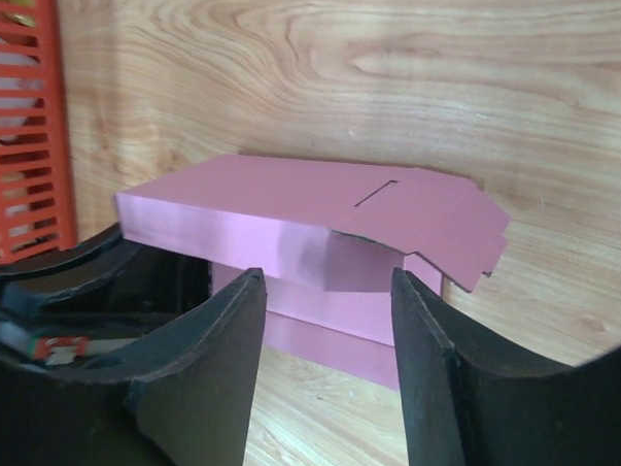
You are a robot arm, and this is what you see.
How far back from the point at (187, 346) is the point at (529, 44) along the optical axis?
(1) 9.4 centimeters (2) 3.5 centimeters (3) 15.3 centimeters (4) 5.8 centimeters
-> 1
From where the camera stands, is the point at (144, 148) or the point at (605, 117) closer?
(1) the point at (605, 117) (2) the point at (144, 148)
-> 1
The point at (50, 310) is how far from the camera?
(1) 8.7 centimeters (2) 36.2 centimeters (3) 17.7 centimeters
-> 3
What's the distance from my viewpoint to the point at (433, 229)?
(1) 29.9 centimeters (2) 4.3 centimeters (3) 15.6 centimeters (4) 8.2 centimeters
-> 3
